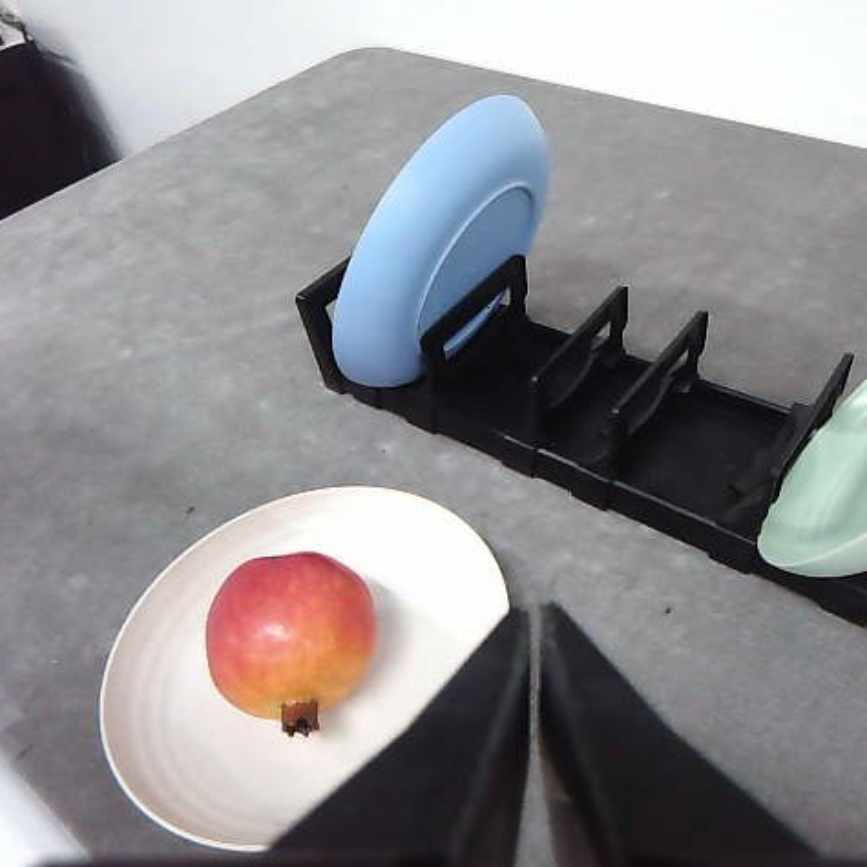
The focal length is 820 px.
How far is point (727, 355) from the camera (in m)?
0.575
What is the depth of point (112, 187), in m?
0.838
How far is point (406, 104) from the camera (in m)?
0.919
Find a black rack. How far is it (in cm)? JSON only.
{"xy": [652, 442], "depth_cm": 51.2}
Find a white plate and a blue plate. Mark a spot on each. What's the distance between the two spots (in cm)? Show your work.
White plate: at (218, 774), depth ~ 38.6 cm
Blue plate: at (462, 208), depth ~ 44.6 cm
Gap across the image ~ 30.1 cm
Depth gap = 44.6 - 38.6 = 6.0 cm
Distance = sqrt(gap across the image**2 + depth gap**2) = sqrt(30.1**2 + 6.0**2) = 30.7 cm
